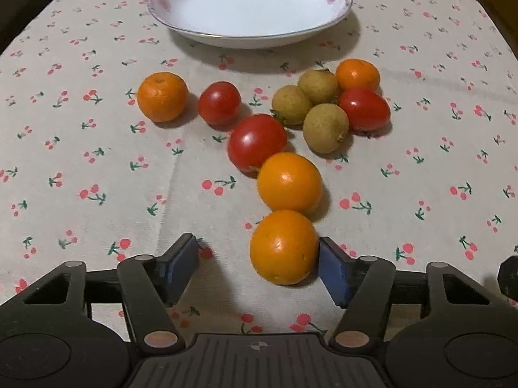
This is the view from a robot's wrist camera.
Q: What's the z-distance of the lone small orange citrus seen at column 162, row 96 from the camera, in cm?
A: 19.8
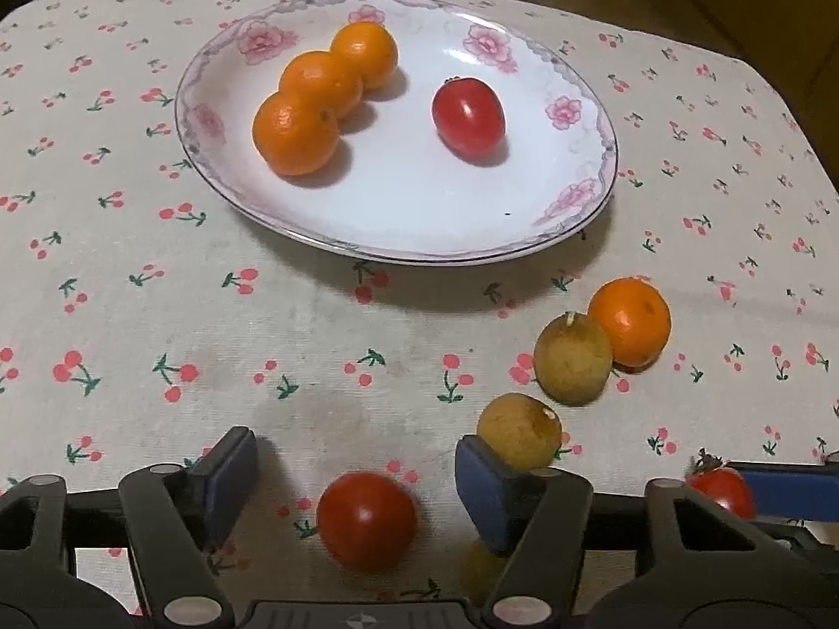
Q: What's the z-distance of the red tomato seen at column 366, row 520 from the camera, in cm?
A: 14.3
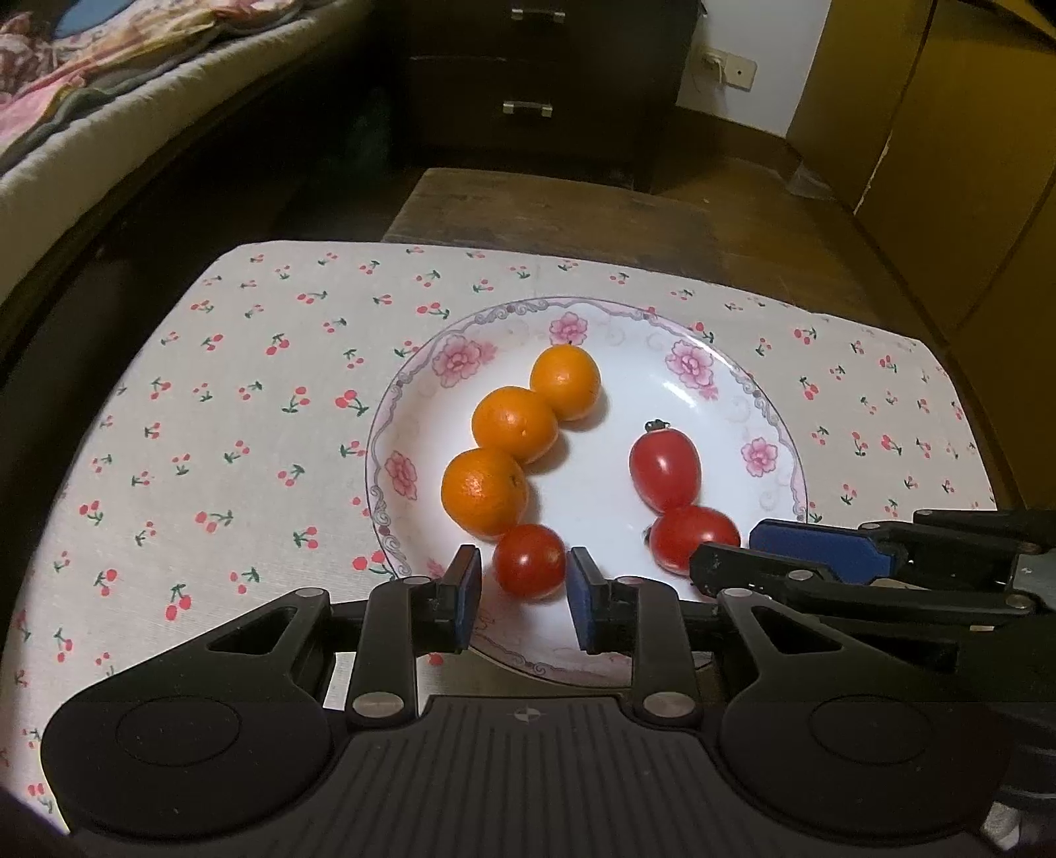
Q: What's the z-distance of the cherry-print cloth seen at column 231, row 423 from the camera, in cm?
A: 22.2
